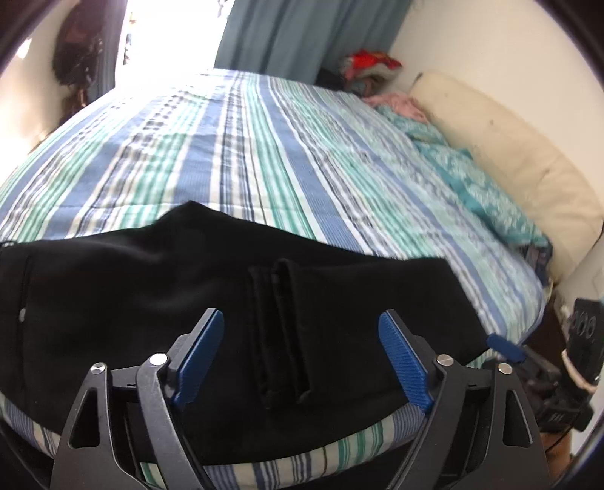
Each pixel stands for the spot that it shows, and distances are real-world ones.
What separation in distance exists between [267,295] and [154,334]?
0.11 m

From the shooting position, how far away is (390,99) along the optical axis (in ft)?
4.31

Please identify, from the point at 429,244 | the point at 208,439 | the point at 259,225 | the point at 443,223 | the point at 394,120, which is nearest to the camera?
the point at 208,439

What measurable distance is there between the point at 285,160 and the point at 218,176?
0.16 metres

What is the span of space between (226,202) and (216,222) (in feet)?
0.22

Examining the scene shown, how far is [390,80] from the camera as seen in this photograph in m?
1.80

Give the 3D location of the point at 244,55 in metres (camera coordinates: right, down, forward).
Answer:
(-0.528, -1.854, 1.607)

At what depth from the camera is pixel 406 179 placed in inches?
25.94

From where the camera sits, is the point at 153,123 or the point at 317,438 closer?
the point at 317,438

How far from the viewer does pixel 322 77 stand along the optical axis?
73.50 inches

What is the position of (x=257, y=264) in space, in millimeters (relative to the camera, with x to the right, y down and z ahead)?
(-44, 16, 242)

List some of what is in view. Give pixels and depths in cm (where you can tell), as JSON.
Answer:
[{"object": "cream cushion", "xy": [509, 158]}, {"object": "teal patterned pillow", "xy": [486, 196], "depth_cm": 64.6}, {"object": "pink cloth", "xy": [396, 104], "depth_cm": 126.8}]

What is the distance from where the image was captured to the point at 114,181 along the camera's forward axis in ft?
0.90

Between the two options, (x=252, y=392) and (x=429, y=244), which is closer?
(x=252, y=392)

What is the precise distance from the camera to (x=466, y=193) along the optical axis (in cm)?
69.6

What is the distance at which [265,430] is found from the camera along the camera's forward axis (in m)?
0.14

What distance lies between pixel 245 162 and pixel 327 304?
30.4 centimetres

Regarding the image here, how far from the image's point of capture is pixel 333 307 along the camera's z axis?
23.6 cm
